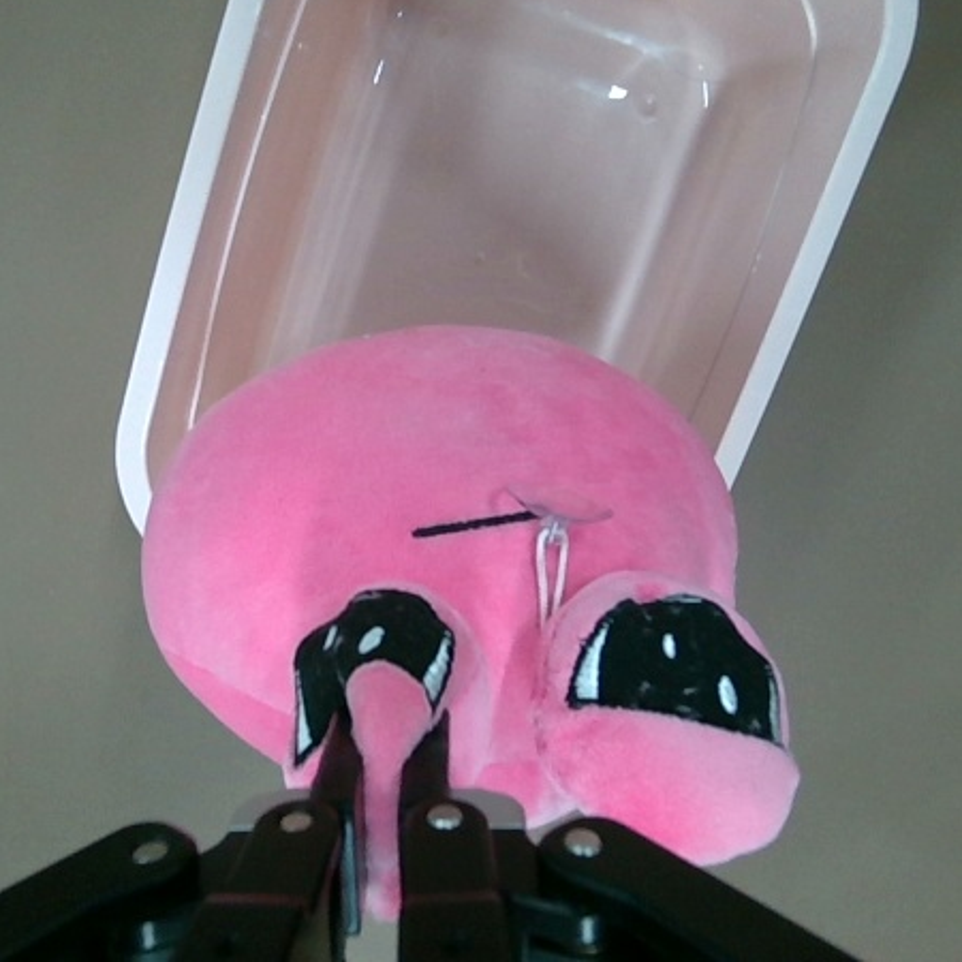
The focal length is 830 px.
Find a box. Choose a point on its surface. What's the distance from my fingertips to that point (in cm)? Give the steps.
Where the fingertips would meet: pixel (391, 753), depth ≈ 16.4 cm
Box: pixel (184, 343), depth ≈ 32.0 cm
Forward = object depth - fingertip depth = 32.0 - 16.4 = 15.6 cm
Right of the fingertips ≈ -9.0 cm
Down from the fingertips ≈ -10.2 cm
Distance = √(forward² + right² + down²) = √(15.6² + (-9.0)² + (-10.2)²) = 20.7 cm
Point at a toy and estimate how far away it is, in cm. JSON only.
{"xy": [462, 511], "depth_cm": 20.0}
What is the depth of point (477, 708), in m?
0.166
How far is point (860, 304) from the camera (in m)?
0.452
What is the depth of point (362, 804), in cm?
13.5
